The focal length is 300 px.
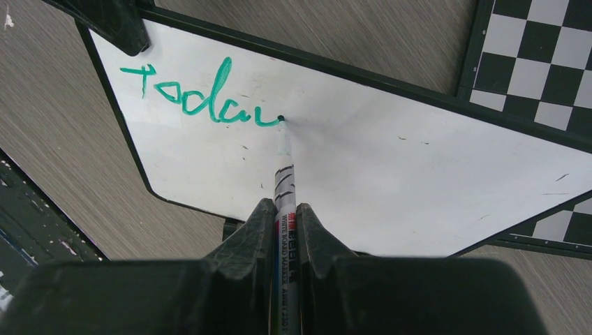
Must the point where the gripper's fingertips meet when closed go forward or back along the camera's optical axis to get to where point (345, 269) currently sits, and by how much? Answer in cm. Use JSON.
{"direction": "back", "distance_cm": 11.3}

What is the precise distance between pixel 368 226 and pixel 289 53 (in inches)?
6.29

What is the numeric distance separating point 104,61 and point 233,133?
83 millimetres

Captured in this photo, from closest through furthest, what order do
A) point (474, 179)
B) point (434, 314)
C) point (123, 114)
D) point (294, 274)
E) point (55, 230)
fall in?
point (434, 314) < point (294, 274) < point (474, 179) < point (123, 114) < point (55, 230)

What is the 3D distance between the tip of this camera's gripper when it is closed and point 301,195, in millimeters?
84

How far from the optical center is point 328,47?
12.20 inches

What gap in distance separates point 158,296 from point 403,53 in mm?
338

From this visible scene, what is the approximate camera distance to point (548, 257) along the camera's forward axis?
1.165 feet

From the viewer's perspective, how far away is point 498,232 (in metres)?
0.21

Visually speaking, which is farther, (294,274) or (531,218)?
(531,218)

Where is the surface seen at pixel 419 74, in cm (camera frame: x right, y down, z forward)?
(13.4, -10.2, 31.7)

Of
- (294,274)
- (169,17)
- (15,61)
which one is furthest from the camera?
(15,61)

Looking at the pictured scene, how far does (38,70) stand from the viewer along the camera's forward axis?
304 mm

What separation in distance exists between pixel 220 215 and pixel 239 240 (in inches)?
8.97

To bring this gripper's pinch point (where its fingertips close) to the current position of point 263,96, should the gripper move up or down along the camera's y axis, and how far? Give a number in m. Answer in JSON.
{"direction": "up", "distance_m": 0.058}

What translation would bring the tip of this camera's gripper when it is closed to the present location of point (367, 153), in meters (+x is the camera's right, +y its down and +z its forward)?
(0.047, -0.029, 0.029)

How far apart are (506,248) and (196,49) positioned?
0.39 m

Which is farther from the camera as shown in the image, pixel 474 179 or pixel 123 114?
pixel 123 114

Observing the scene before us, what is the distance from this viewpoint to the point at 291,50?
0.466 feet

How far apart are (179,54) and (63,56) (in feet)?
0.78

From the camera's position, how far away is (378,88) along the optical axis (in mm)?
144

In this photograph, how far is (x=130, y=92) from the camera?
0.620ft

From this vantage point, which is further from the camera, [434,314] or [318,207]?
[318,207]

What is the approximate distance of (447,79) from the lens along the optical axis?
319 mm

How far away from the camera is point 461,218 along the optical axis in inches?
8.14

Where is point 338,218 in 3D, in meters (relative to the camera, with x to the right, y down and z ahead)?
(0.038, 0.039, 0.249)

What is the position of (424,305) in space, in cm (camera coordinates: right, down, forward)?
(1.4, 1.4, 3.2)
